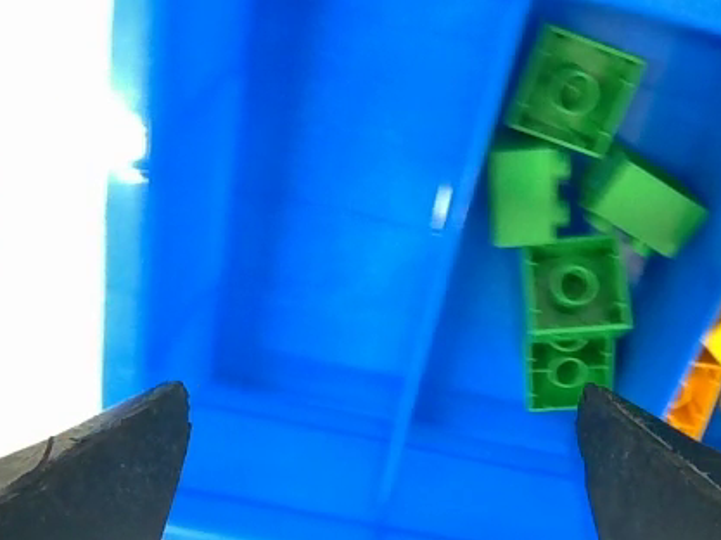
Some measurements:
Laterally, the blue bin at pixel (x=270, y=163) lies away from the gripper tips by forty-four millimetres to the left.
Ignoring sideways offset, the blue bin at pixel (x=270, y=163) is ahead of the fingertips along the tool axis by one hundred nineteen millimetres.
